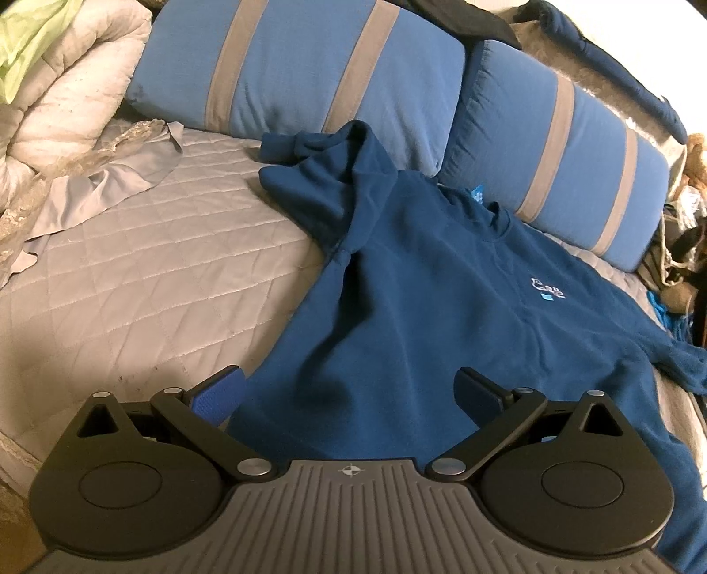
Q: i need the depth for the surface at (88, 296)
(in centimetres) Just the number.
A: 20.1
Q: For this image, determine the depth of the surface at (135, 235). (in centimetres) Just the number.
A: 26.6
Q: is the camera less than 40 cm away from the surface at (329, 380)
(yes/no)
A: yes
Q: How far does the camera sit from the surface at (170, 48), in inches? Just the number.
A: 13.8
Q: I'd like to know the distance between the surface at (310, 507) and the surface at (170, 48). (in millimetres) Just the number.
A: 593
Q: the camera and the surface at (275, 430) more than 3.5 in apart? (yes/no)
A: yes
